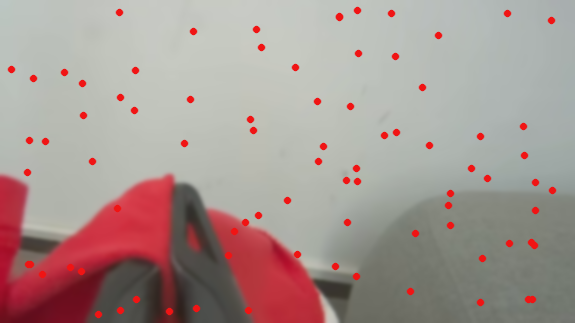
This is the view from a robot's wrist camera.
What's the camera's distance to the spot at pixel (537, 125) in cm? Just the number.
60.6
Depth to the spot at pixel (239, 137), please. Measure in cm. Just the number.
61.5
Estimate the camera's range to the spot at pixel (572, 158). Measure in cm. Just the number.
62.8
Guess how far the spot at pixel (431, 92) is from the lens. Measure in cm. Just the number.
58.4
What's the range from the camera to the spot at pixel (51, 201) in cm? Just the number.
67.4
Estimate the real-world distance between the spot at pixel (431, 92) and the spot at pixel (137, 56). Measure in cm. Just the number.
38.5
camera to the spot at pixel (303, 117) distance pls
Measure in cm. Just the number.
60.0
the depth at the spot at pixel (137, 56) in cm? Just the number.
55.4
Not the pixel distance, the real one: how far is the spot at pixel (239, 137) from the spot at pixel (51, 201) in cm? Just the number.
36.7
